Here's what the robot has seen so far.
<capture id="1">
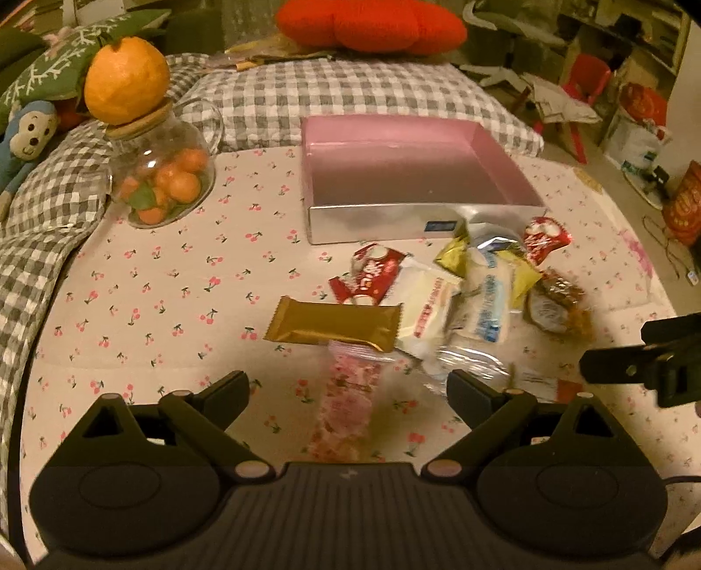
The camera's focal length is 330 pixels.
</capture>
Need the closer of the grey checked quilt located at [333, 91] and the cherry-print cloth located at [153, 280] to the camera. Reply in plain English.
the cherry-print cloth
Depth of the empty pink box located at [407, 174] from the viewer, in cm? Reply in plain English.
37.8 cm.
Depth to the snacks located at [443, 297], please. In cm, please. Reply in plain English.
25.1 cm.
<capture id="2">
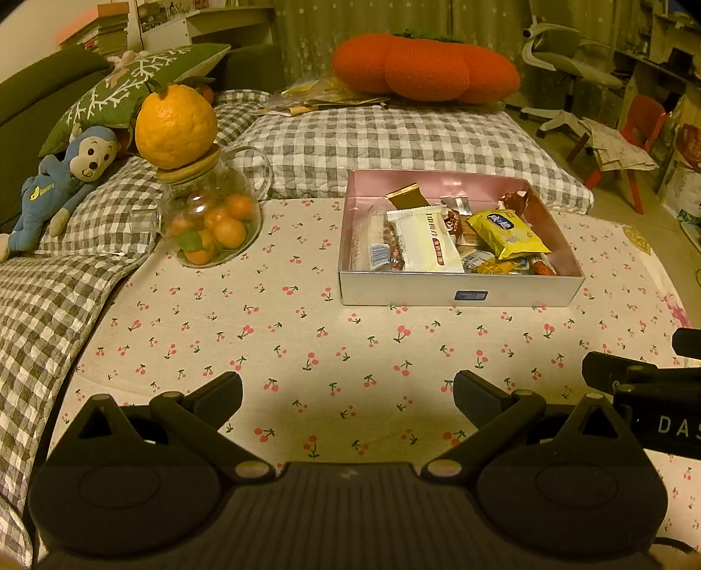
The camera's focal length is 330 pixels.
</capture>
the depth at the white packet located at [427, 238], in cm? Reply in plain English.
It's roughly 30.7 cm from the lens.
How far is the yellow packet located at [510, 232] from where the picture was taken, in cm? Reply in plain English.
Approximately 30.9 cm.
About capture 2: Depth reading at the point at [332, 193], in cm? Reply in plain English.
About 44.9 cm.
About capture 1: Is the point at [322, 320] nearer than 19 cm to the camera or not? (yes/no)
no
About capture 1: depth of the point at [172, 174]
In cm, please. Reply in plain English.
It's 31.3 cm away.
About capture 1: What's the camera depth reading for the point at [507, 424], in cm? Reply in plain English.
Roughly 7.2 cm from the viewpoint.
